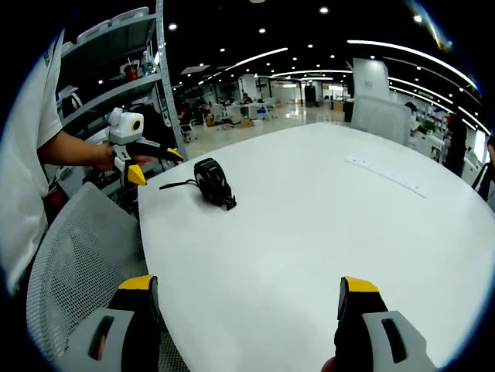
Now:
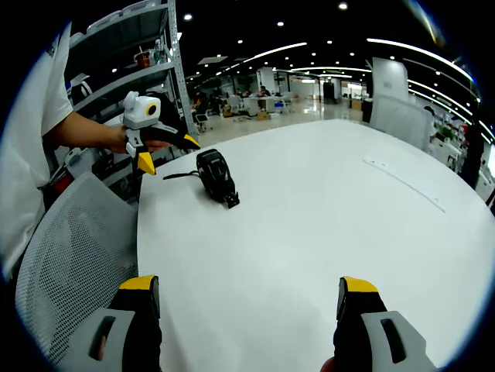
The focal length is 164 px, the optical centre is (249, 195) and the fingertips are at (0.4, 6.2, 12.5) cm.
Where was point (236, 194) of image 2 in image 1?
[233, 197]
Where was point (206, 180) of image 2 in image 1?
[204, 186]
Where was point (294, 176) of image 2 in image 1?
[284, 178]
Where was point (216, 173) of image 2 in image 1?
[214, 180]
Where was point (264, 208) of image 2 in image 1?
[259, 208]
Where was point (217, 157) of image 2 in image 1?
[214, 165]
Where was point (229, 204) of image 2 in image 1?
[227, 207]
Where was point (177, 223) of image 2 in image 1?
[178, 228]
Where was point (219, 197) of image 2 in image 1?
[218, 201]
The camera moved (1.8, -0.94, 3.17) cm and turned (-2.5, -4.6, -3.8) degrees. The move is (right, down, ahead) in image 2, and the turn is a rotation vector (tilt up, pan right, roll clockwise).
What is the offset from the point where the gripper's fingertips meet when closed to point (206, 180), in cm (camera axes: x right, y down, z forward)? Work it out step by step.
In image 1: (204, 186)
Lens distortion: small
With the camera's turn undone = (204, 186) rotated by (2.5, 4.6, 3.8) degrees = (219, 177)
Parallax in x = 219 − 206 = 13 px
Pixels from centre = 219 − 249 = -30 px
Depth = (focal length × move right − pixels from centre × move ahead) ÷ parallax = (164 × 1.8 − (-30) × 3.17) ÷ 13 = (295.2 − (-95.1)) ÷ 13 = 390.3 ÷ 13 = 30.0 cm
Right of the camera ≈ -8.2 cm
Down from the camera ≈ -2.9 cm
Offset = (right, down, depth) − fingertips = (-8.2, -2.9, 30.0) − (0.4, 6.2, 12.5) = (-8.6, -9.1, 17.5) cm
Between the fingers? no
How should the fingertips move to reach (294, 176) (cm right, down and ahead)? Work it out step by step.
In image 1: (284, 178)
Lens distortion: small
With the camera's turn undone = (284, 178) rotated by (2.5, 4.6, 3.8) degrees = (300, 173)
Parallax in x = 300 − 294 = 6 px, too small to triangulate
Estimated depth ≈ 33.9 cm
Right of the camera ≈ 9.4 cm
Down from the camera ≈ -4.1 cm
Offset = (right, down, depth) − fingertips = (9.4, -4.1, 33.9) − (0.4, 6.2, 12.5) = (9.0, -10.3, 21.4) cm
Between the fingers? no
